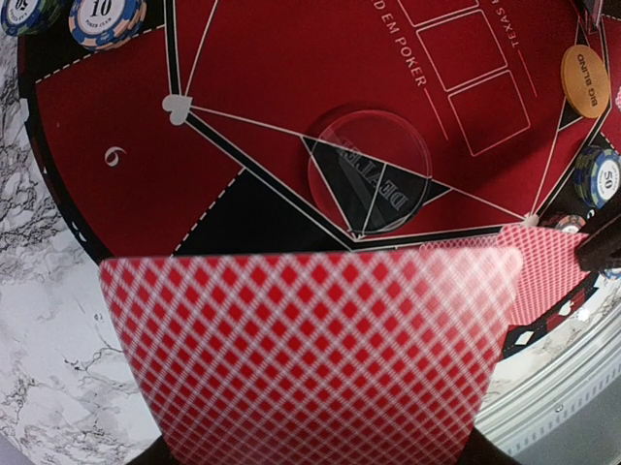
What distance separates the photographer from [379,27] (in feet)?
0.445

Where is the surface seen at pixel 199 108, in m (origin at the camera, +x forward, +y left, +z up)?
(0.143, 0.057, 0.063)

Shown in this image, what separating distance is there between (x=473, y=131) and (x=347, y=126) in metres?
0.069

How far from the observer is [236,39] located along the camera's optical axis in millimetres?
134

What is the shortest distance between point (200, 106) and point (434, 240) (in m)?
0.140

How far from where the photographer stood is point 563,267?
0.115 metres

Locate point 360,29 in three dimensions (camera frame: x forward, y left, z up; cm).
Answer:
(13.6, -2.1, 10.2)

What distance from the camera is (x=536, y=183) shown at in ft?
0.540

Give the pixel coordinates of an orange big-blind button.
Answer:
(586, 80)

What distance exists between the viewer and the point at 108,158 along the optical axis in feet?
0.478

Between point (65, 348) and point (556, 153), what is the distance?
358mm

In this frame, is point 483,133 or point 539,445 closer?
point 483,133

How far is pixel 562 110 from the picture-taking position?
151 mm

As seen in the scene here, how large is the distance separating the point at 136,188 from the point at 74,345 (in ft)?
0.438

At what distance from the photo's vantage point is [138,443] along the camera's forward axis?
0.708 feet

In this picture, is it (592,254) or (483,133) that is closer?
(592,254)

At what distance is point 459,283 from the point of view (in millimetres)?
42

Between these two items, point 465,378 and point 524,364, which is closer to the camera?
point 465,378
